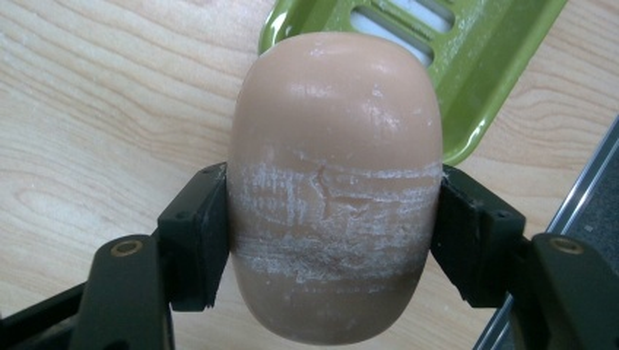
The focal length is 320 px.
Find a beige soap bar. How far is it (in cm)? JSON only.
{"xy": [335, 181], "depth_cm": 6.9}
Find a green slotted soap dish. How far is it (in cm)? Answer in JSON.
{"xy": [466, 66], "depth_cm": 14.1}
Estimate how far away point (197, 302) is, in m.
0.069
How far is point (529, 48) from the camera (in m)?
0.116
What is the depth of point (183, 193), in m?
0.077
